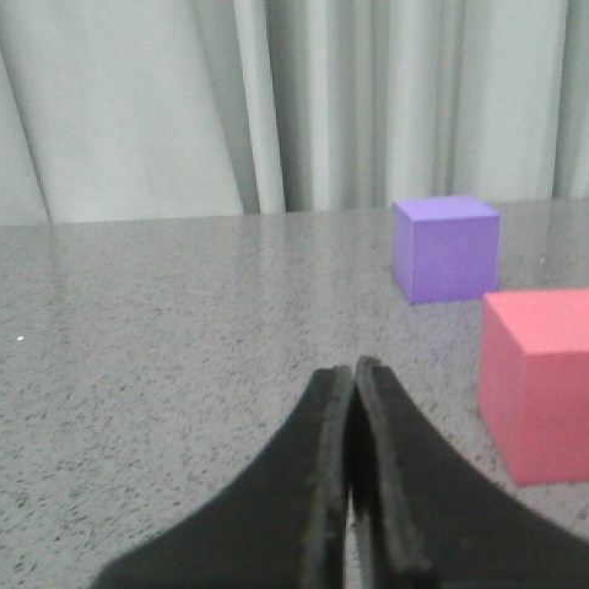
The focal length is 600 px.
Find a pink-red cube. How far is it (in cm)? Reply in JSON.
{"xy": [577, 373], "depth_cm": 22.8}
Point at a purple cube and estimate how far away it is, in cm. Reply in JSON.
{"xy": [446, 236], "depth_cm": 40.0}
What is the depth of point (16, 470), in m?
0.257
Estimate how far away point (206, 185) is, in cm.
63.8
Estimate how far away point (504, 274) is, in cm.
46.5
